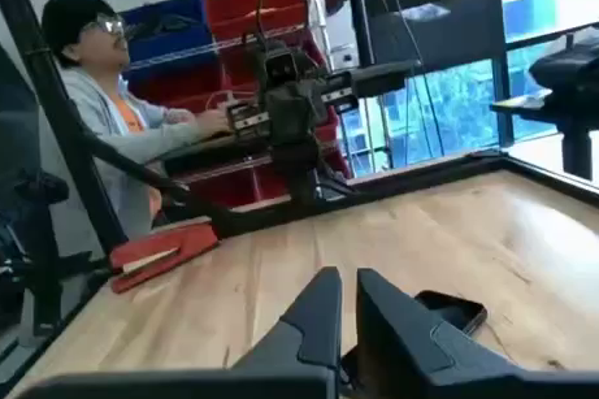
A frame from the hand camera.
(1) Would you say the black phone @ (464, 312) is left or right of the gripper?
Solution: Right.
(2) How far past the fingertips, in the pointing direction, is the black phone @ (464, 312) in millimeters?
Solution: 240 mm.
